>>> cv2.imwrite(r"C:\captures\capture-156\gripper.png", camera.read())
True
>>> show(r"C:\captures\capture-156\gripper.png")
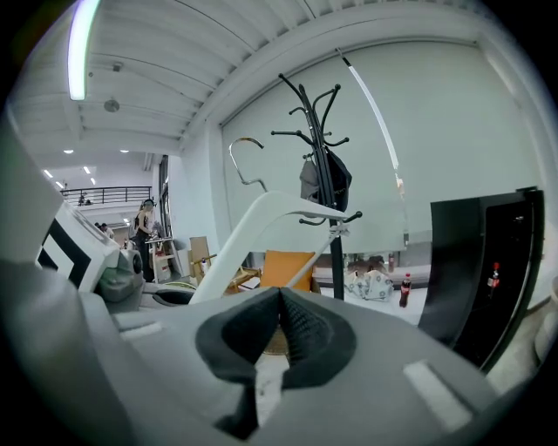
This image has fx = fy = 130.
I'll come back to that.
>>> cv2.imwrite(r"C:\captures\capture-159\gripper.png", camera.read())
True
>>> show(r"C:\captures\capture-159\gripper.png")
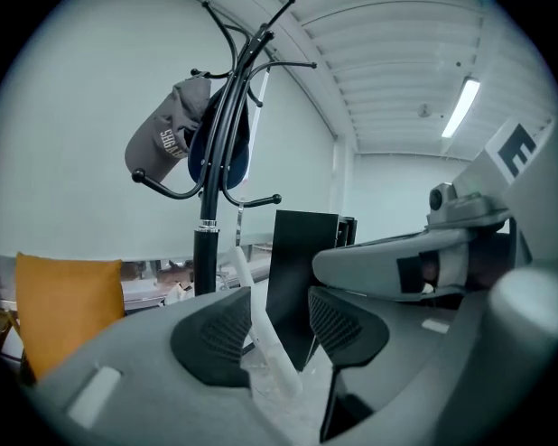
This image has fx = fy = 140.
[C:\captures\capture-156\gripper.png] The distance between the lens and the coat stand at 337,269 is 50.8 centimeters.
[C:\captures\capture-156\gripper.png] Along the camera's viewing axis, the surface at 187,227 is 209.3 centimeters out.
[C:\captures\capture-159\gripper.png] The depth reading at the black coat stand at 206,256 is 24.8 centimeters.
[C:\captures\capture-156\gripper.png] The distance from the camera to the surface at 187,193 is 201.2 centimeters.
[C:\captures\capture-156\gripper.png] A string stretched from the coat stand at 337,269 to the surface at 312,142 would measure 53.5 centimeters.
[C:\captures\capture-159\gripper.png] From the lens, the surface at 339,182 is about 220.8 centimeters away.
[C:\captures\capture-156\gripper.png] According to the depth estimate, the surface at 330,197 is 50.4 centimeters from the camera.
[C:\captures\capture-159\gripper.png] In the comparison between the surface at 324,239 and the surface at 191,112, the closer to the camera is the surface at 191,112.
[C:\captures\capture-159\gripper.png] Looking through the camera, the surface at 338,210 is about 219.9 centimeters away.
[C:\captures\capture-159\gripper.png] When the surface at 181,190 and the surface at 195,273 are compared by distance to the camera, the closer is the surface at 195,273.
